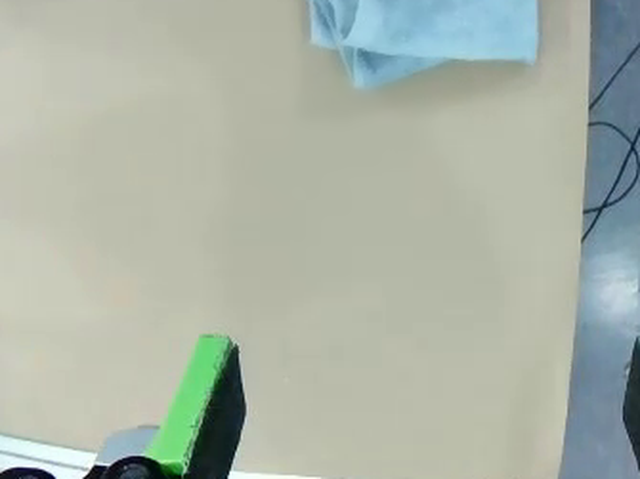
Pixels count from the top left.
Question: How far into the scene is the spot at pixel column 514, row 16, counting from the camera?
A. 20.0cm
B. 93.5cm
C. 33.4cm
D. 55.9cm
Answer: D

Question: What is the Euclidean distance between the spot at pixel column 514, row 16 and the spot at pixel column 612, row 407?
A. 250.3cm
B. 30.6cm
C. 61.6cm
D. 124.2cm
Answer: D

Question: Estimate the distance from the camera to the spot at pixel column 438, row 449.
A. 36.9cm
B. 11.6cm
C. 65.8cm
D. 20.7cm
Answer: C

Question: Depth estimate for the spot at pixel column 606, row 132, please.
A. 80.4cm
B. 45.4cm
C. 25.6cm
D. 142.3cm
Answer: D

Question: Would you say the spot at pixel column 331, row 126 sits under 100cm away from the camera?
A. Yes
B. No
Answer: A

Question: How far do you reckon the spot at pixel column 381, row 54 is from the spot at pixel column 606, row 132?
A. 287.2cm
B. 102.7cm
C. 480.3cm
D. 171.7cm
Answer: B

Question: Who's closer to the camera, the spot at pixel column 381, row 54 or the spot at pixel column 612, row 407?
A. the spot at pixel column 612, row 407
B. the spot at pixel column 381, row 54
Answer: B

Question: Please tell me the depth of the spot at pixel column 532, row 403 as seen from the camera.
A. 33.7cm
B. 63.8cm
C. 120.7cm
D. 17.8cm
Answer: B

